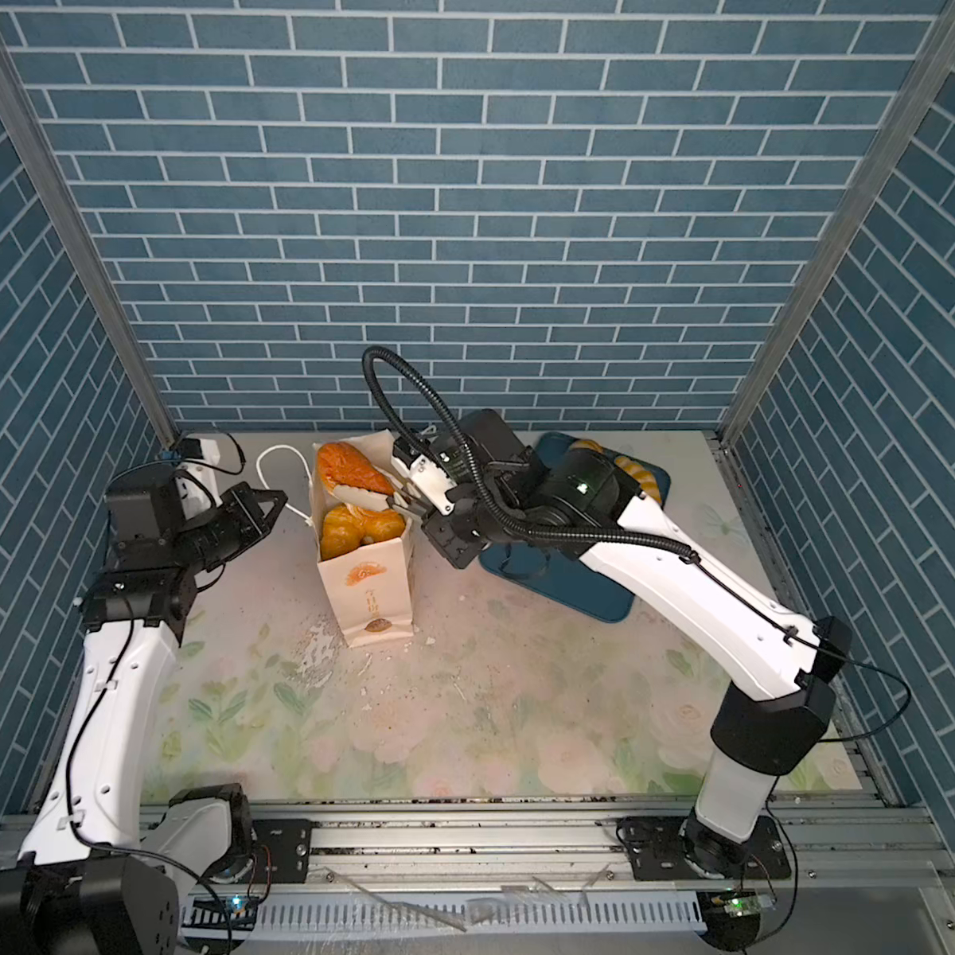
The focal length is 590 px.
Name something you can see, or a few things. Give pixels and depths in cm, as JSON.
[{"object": "aluminium base rail", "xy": [326, 878], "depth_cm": 73.5}]
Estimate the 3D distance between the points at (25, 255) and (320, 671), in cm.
74.7
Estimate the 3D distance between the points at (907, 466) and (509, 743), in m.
0.68
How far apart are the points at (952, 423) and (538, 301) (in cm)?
61.2
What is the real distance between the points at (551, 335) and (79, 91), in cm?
80.8
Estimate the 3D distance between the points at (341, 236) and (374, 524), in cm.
47.3
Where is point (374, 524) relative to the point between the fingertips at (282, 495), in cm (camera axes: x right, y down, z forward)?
10.7, 4.6, 13.8
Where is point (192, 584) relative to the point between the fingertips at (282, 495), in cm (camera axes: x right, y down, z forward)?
-4.4, 8.6, -17.7
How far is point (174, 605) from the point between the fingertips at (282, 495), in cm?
24.6
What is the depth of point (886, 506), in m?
0.85
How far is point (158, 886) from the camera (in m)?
0.42
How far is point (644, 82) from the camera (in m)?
0.79
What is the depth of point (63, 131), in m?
0.84
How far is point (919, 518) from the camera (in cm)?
79.4
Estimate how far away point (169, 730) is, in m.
0.86
